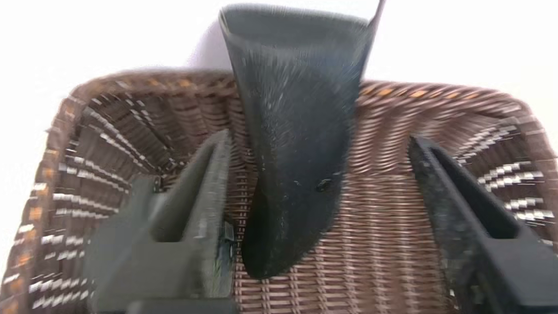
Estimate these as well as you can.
**Could you estimate how much farther the surface at x=345, y=273 is from the camera than the surface at x=535, y=64 (millimetres)? Just the number.**
64

**Could you estimate how much farther the surface at x=359, y=203 is from the camera than the surface at x=506, y=132 (millimetres)? Just the number.**
77

**Could you estimate how much farther the surface at x=135, y=171 is from the camera than the surface at x=516, y=299 (millimetres)? Just the number.**
193

**How far off is the surface at x=339, y=252 from whoever took this picture (millimetres)? Just the number.**
266

**Say how far the surface at x=535, y=64 is from the surface at x=345, y=273. Answer in millimetres. Just the number.**
197

**How far do you reckon the surface at x=516, y=299 is from the surface at x=339, y=252 (millimetres)? Just the number.**
205

